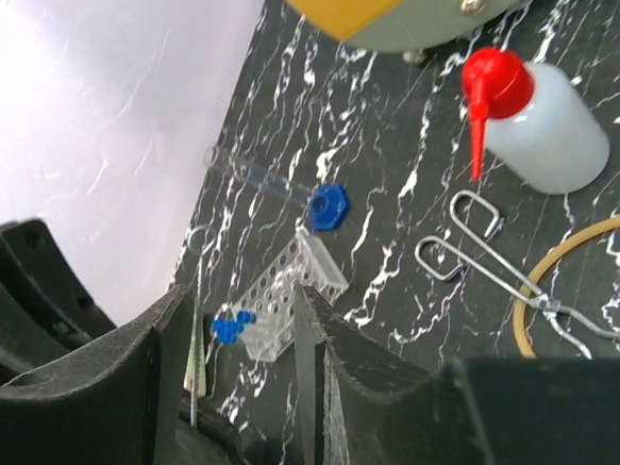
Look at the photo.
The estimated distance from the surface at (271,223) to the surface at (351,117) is 163 millimetres.
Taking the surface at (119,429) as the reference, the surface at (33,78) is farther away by 527 millimetres.
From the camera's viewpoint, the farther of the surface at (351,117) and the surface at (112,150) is the surface at (112,150).
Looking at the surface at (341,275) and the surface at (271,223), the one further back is the surface at (271,223).
